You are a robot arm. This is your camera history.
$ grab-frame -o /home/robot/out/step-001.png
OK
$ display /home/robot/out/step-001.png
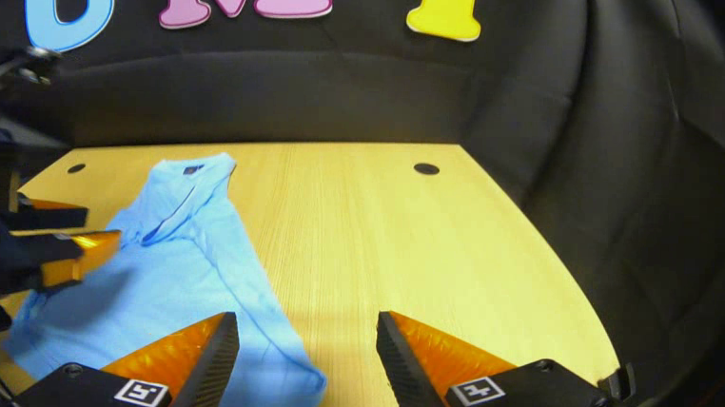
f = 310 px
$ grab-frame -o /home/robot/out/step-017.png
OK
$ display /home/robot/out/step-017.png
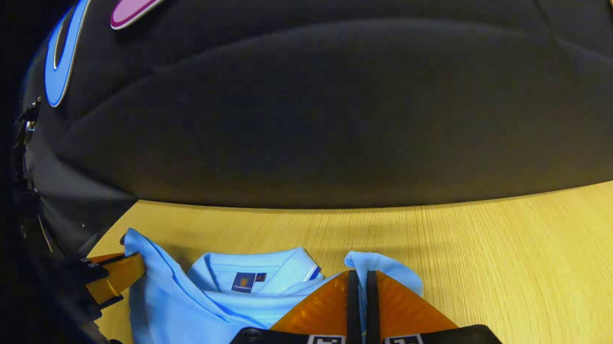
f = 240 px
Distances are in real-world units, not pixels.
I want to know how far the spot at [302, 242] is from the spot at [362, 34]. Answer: My estimate is 24.8 cm.
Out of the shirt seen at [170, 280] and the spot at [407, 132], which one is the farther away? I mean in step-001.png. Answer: The spot at [407, 132] is further away.
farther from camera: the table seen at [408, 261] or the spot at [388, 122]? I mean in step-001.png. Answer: Probably the spot at [388, 122].
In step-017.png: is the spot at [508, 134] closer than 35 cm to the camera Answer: Yes.
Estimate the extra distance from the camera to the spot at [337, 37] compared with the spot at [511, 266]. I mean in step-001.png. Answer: Just about 14.1 cm.
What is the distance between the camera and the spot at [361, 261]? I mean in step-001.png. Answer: Estimated at 37.0 cm.
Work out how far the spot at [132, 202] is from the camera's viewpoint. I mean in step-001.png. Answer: I'd say 42.9 cm.
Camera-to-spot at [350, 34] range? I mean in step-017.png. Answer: Approximately 13.7 cm.
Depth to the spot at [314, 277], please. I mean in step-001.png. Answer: 34.0 cm.
